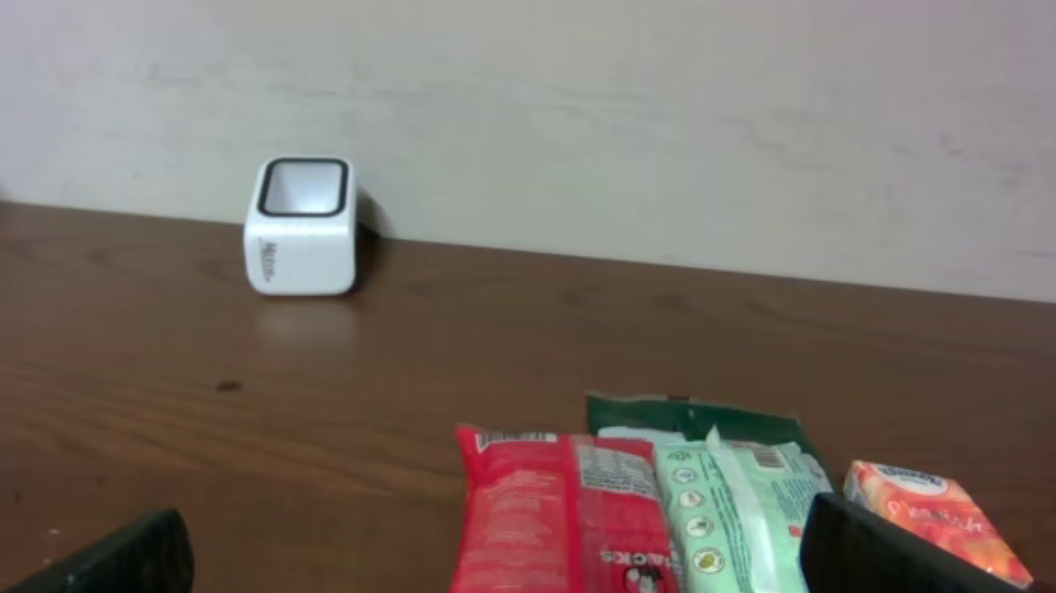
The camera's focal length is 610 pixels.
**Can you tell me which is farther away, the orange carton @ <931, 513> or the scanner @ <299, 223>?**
The scanner

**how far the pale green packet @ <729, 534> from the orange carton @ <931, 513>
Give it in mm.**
103 millimeters

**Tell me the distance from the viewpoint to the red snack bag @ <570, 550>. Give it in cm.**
25.4 centimeters

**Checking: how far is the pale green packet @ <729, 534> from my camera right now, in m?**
0.270 meters

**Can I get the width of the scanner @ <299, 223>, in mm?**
86 millimeters

